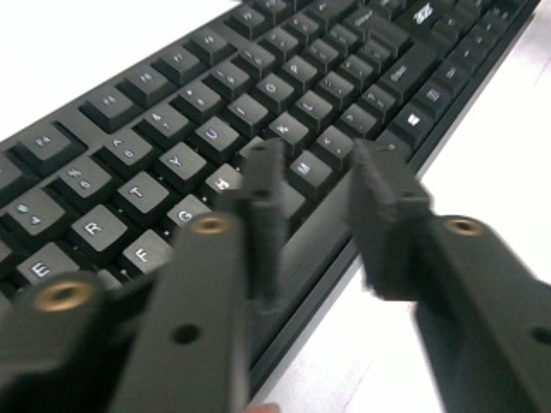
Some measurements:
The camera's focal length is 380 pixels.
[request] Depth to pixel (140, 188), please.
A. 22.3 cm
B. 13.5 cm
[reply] B.
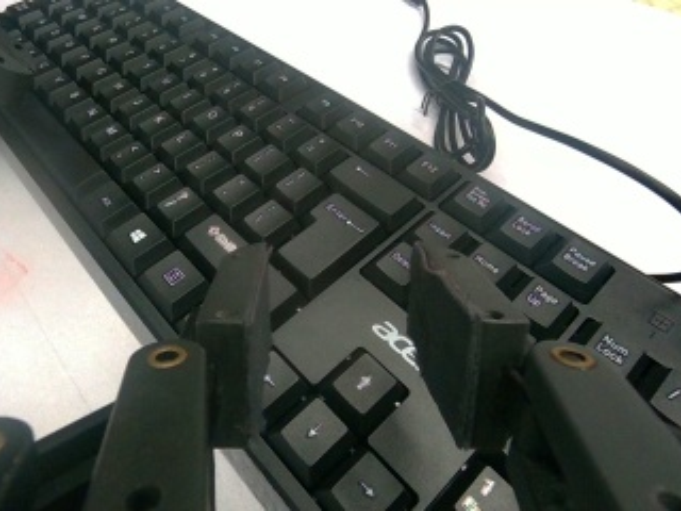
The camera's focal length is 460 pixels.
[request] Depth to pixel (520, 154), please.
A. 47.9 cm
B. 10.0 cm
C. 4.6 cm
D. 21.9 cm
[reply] D.
